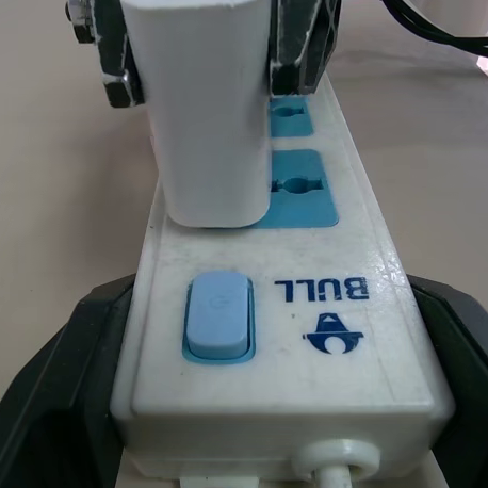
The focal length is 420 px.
1. Could you tell me the width of the blue switch?
approximately 1.2 centimetres
2. What's the depth to the blue switch?
approximately 7.5 centimetres
3. Camera-to-white charger range?
approximately 7.4 centimetres
